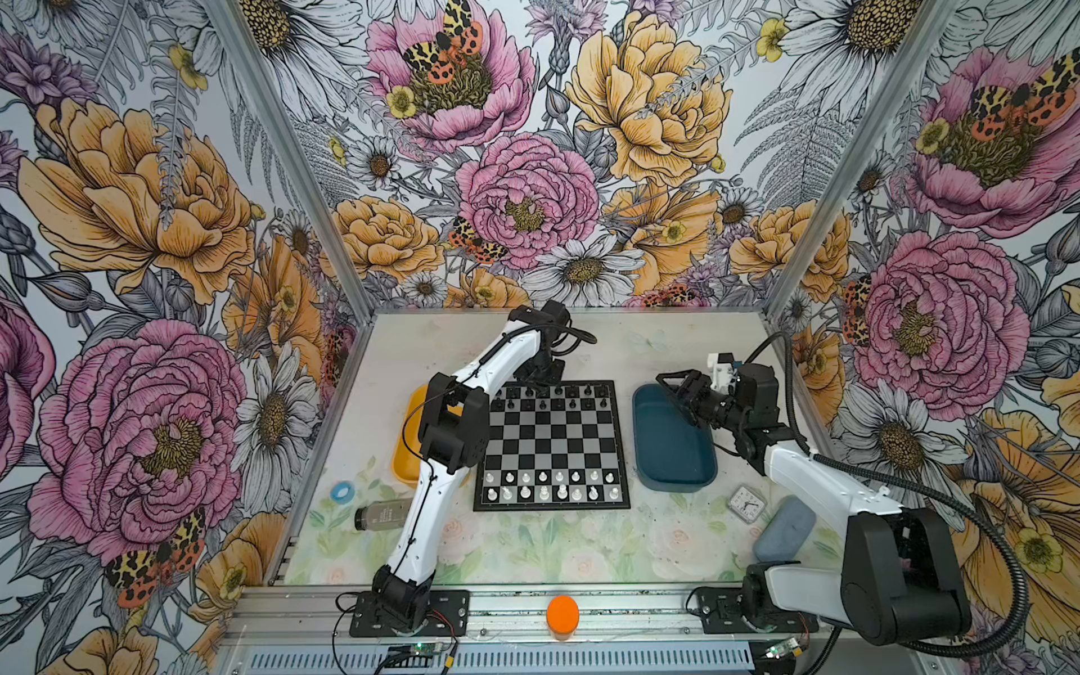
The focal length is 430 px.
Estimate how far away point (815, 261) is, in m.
1.087
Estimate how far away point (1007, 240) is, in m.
0.640
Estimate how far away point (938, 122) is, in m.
0.744
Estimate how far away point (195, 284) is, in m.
0.676
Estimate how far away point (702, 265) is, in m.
1.164
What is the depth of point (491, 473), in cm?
88.3
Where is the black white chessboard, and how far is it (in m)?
(549, 445), 0.947 m
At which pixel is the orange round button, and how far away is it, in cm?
(562, 613), 67.0 cm
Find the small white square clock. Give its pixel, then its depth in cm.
(745, 503), 86.3 cm
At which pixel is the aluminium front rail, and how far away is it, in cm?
(288, 614), 76.9 cm
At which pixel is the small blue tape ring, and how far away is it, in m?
(342, 492), 0.899 m
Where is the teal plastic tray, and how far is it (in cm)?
(674, 452), 93.2 cm
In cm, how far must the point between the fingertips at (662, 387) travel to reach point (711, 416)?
13.2
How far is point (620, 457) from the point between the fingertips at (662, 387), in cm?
18.4
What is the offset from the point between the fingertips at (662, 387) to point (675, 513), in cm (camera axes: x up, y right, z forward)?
-25.7, 2.6, 0.0
